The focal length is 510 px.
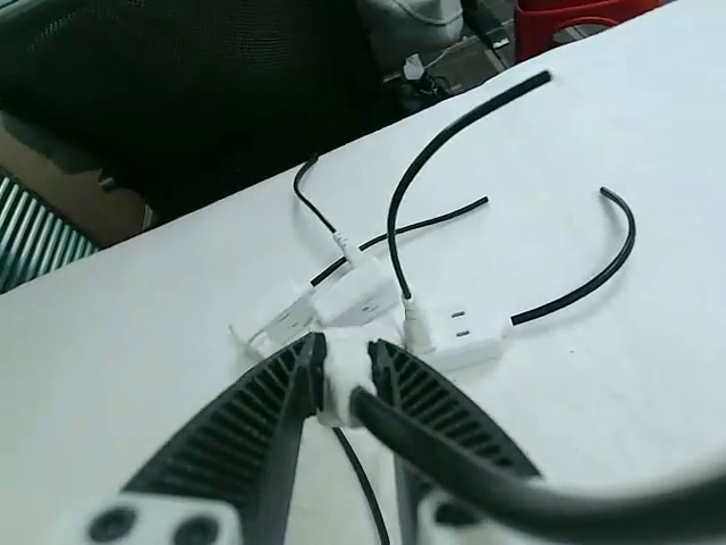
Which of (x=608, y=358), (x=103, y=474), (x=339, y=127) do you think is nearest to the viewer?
(x=608, y=358)

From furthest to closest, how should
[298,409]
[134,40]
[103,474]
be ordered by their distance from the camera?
[134,40] > [103,474] > [298,409]

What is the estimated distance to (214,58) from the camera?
507mm

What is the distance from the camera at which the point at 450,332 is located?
26.7 centimetres

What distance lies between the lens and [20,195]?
26.75 inches

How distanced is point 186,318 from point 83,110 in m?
0.30

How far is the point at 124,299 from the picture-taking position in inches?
16.23

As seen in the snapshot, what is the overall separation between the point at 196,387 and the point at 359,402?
0.852 feet

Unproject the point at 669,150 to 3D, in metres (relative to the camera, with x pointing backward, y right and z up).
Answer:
(-0.306, 0.176, 0.073)

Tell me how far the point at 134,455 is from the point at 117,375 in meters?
0.07

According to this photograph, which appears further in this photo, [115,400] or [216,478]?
[115,400]

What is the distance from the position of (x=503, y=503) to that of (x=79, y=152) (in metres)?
0.67

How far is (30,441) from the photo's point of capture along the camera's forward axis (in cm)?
36.2

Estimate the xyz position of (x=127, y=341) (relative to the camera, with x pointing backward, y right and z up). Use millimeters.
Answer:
(-383, -184, -51)

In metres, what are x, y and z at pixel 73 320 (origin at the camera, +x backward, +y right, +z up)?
(-0.421, -0.247, -0.039)

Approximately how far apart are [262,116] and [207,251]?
0.23 meters

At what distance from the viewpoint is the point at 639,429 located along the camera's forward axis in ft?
0.75

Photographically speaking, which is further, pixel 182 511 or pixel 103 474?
pixel 103 474

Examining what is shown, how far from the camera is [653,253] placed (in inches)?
10.76

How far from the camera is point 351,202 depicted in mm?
380

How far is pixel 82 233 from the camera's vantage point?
775mm

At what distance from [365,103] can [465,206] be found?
1.094 feet
